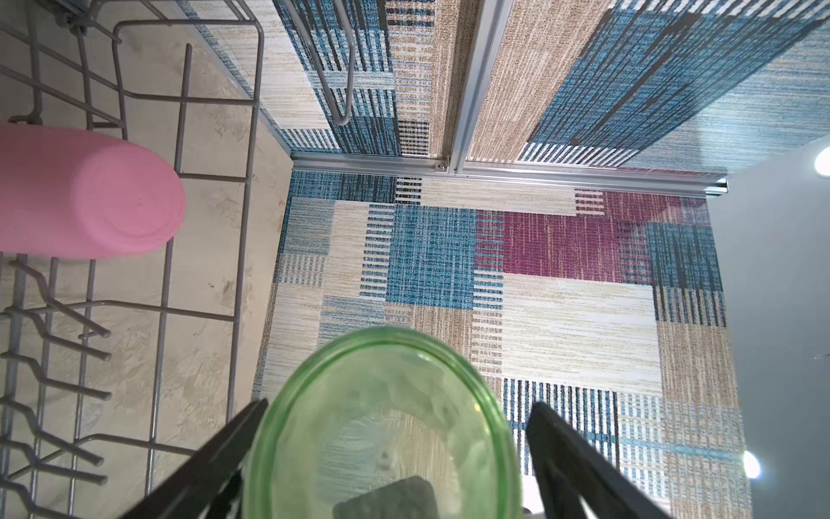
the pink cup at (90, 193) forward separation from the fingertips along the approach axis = 8.5 centimeters.
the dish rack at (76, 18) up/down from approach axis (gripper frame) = Up by 13.8 centimeters.
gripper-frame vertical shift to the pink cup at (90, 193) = Up by 4.6 centimeters.
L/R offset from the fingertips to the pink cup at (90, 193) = Left by 15.5 centimeters.
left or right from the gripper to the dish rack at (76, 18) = Left.
